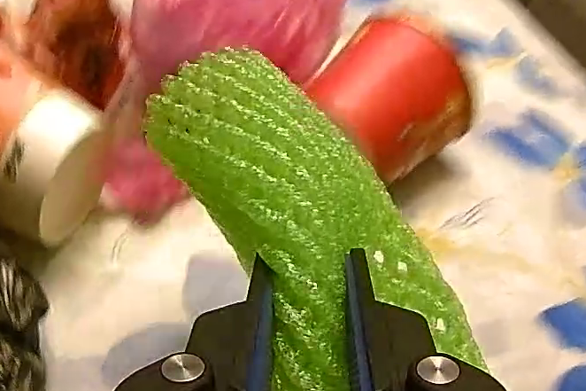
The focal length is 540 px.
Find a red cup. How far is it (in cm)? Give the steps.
Location: (393, 88)
Edges: (351, 38), (446, 145)
Span in pixels = sqrt((446 - 351)^2 + (145 - 38)^2) = 143 px
Actual span ≈ 6.8 cm
Depth = focal length * actual span / span in pixels = 540 * 6.8 / 143 = 25.7 cm
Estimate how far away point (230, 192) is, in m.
0.118
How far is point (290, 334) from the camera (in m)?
0.100
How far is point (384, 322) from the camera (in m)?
0.086
